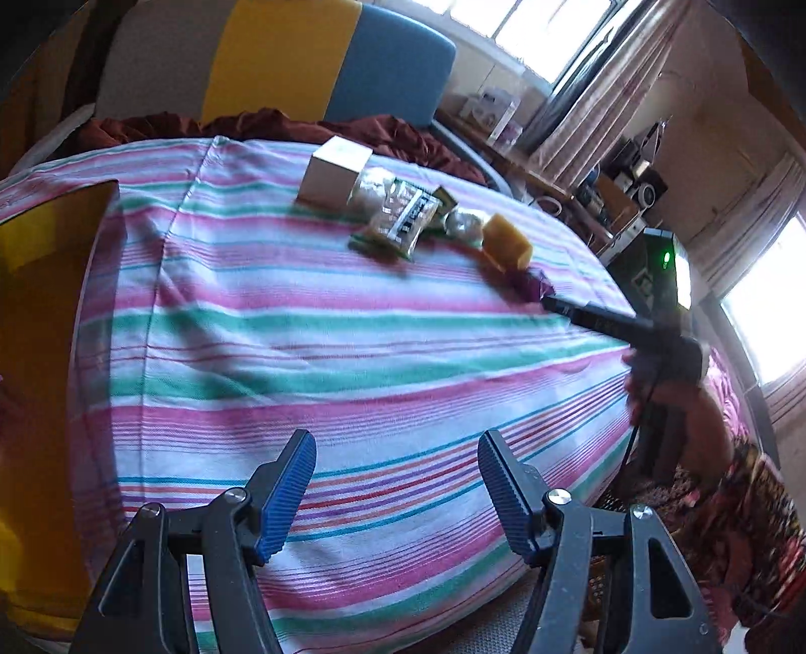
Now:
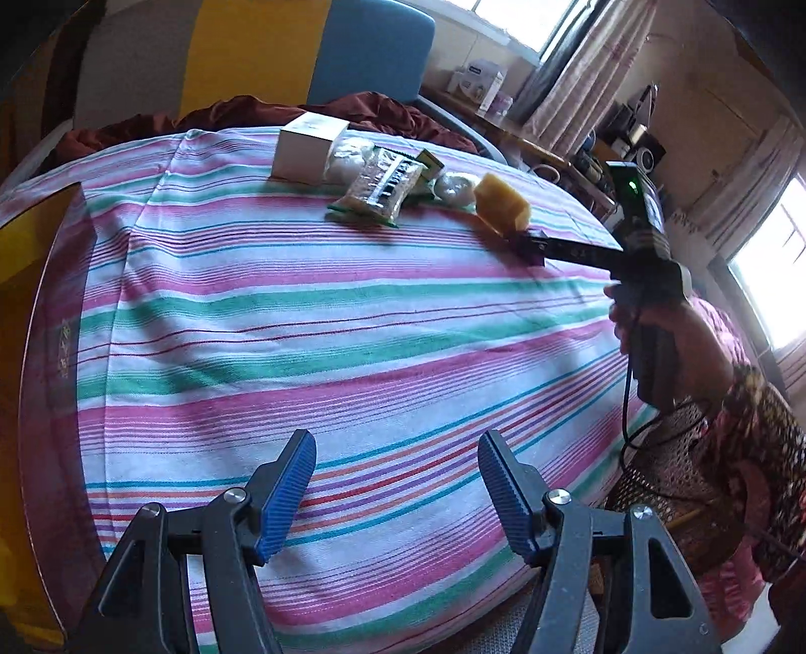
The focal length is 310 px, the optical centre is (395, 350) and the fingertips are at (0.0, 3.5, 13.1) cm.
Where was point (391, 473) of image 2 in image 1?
[402, 480]
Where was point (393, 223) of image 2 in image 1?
[409, 257]
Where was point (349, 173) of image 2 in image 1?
[371, 204]
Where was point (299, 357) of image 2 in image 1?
[328, 376]
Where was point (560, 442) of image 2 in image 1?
[544, 464]
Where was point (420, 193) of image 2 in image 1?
[433, 228]
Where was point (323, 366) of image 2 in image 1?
[348, 385]
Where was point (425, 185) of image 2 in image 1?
[438, 220]
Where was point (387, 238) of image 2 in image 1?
[403, 271]
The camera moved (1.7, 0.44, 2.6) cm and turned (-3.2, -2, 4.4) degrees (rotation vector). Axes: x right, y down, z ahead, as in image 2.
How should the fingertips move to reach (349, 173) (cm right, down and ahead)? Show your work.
In image 1: (371, 204)
Lens distortion: too large to triangulate
Estimated depth ≈ 24.7 cm
Right of the camera ≈ -4.2 cm
Down from the camera ≈ -16.2 cm
Offset = (right, down, depth) − fingertips = (-4.2, -16.2, 24.7) − (0.0, 3.5, 13.1) = (-4.2, -19.7, 11.6) cm
Between the fingers? no
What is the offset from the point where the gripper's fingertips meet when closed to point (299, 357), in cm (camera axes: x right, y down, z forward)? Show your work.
In image 1: (328, 376)
Lens distortion: small
Corrected for the turn = (328, 376) rotated by (3.2, 2, -4.4) degrees = (341, 363)
Shift in x = 341 − 299 = 42 px
Pixels from centre = 341 − 395 = -54 px
Depth = (focal length × move right − pixels from centre × move ahead) ÷ shift = (310 × 1.7 − (-54) × 2.6) ÷ 42 = (527 − (-140.4)) ÷ 42 = 667.4 ÷ 42 = 15.9 cm
Right of the camera ≈ -5.1 cm
Down from the camera ≈ 0.4 cm
Offset = (right, down, depth) − fingertips = (-5.1, 0.4, 15.9) − (0.0, 3.5, 13.1) = (-5.1, -3.1, 2.8) cm
Between the fingers? no
